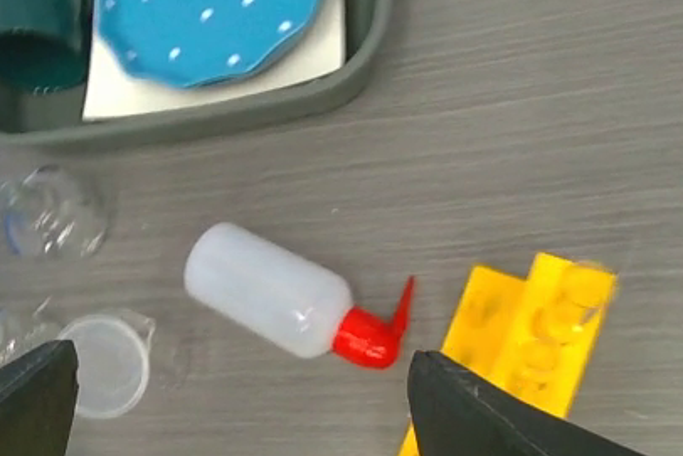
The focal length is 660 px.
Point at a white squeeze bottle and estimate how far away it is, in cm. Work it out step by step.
Location: (280, 295)
Endpoints: (185, 266), (403, 331)
Size in the image = sqrt((403 - 185)^2 + (331 - 266)^2) = 227 px
True size: about 14.9 cm
Distance = focal length * true size / size in the image = 660 * 14.9 / 227 = 43.3 cm
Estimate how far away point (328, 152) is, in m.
0.487
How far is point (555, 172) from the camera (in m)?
0.429
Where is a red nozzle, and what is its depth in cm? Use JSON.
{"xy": [367, 340], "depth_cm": 40.3}
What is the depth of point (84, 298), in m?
0.532
